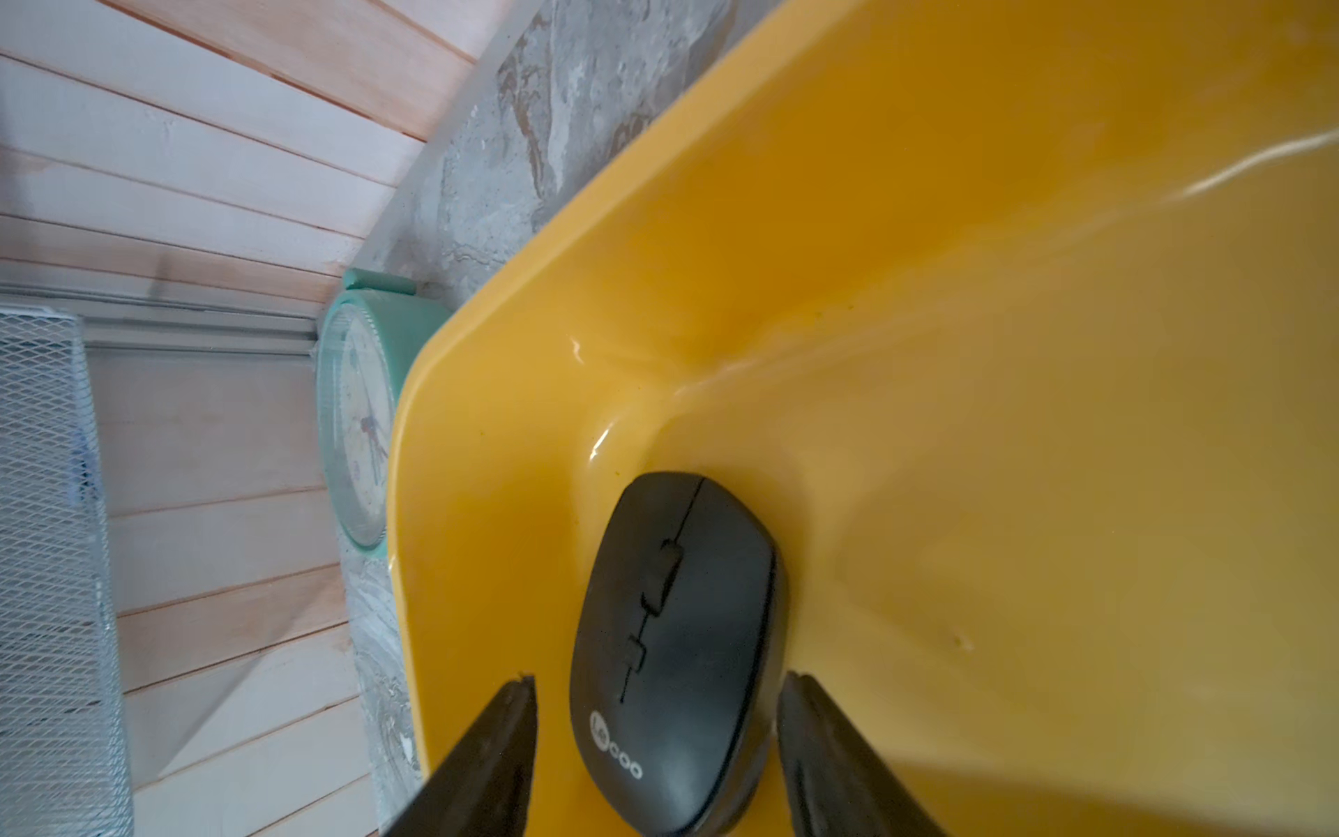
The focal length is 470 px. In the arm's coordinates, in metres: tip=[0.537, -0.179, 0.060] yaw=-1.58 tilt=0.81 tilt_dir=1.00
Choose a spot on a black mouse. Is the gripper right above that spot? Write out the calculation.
Black mouse: at (673, 651)
Where the gripper would land: (697, 665)
Offset right in the picture ≈ -0.007 m
Offset up in the picture ≈ 0.001 m
Picture right, in the arm's axes = (cos(yaw), sin(yaw)) = (cos(-1.58), sin(-1.58)) = (-0.009, -1.000)
Picture up, in the arm's axes = (-sin(yaw), cos(yaw)) = (1.000, -0.009)
Move = offset right * picture right + offset up * picture up = -0.007 * (-0.009, -1.000) + 0.001 * (1.000, -0.009) = (0.001, 0.007) m
Target = tip + move = (0.537, -0.179) + (0.001, 0.007) = (0.538, -0.172) m
Length of the move = sqrt(0.001^2 + 0.007^2) = 0.007 m
Lined up (within 0.02 m)? 0.007 < 0.02, so yes
